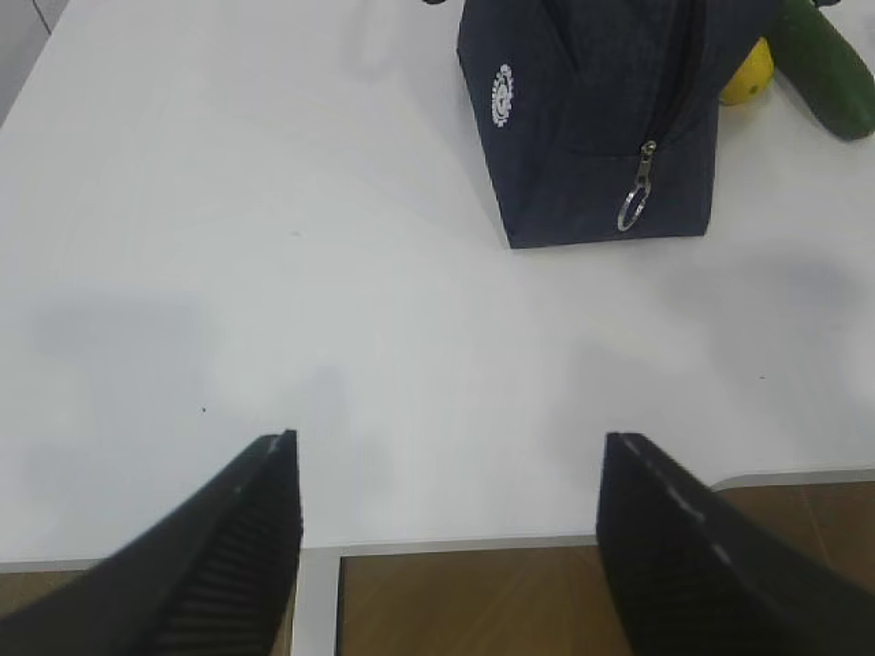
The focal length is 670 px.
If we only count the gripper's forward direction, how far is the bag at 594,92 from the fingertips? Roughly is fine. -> Roughly 0.24 m.
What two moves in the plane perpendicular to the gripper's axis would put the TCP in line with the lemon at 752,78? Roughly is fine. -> The in-plane displacement from the gripper axis to the lemon at 752,78 amounts to 0.21 m to the right and 0.05 m up.
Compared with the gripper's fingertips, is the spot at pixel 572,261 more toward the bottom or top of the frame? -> The spot at pixel 572,261 is closer to the top edge than the gripper's fingertips.
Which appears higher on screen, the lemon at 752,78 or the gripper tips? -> The lemon at 752,78 is higher in the image.
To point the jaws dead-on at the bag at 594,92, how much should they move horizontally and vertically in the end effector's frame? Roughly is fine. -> Move 0.07 m to the right and 0.05 m up to align with the bag at 594,92.
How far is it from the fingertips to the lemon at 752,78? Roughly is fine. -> 0.45 m.
